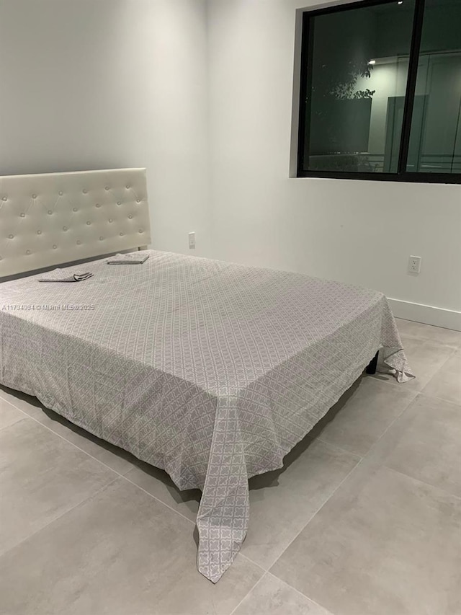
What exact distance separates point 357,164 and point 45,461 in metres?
2.92

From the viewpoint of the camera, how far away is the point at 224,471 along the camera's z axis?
1427 mm

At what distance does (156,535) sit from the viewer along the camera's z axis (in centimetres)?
150

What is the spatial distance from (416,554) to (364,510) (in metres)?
0.22

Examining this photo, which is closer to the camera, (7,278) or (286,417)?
(286,417)

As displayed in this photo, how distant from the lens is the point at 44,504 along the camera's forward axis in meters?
1.64

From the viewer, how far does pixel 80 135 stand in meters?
3.02

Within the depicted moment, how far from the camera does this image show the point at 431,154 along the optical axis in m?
3.17

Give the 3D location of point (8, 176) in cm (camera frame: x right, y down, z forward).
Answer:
(-127, -75, 262)

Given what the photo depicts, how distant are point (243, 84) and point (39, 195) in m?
1.87

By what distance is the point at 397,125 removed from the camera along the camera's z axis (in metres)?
3.21

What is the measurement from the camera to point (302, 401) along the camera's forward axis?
1.75 meters

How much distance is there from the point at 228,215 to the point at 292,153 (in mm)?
787

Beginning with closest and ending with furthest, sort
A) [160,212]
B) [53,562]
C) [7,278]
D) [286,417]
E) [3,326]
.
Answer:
[53,562] → [286,417] → [3,326] → [7,278] → [160,212]

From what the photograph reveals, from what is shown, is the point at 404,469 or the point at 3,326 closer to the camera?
the point at 404,469

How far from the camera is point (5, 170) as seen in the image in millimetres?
2678

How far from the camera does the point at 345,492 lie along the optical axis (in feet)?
5.55

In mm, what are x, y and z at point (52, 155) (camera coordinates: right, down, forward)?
(-1116, -955, 2889)

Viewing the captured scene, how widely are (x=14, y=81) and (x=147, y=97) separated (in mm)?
1016

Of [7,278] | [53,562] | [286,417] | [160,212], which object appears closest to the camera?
[53,562]

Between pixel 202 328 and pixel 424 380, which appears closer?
pixel 202 328

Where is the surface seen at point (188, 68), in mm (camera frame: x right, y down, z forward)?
(-332, -1885, 3625)

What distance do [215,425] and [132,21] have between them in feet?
9.69
